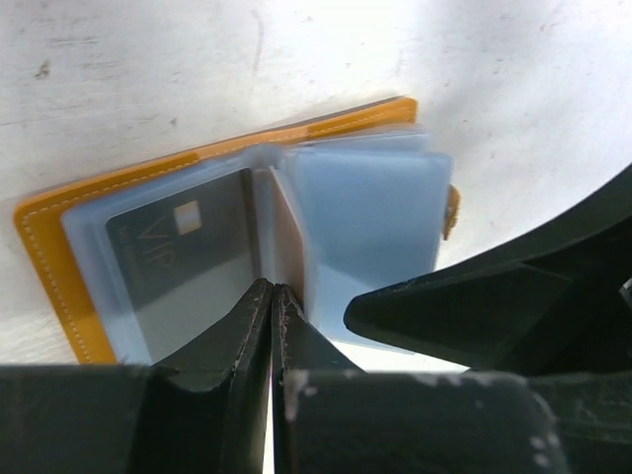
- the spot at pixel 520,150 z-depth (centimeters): 28
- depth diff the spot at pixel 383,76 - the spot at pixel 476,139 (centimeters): -6
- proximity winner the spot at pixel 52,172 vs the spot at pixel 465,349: spot at pixel 52,172
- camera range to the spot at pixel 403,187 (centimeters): 16
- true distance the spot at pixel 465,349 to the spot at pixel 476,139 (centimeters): 13
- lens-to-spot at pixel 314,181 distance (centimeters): 15
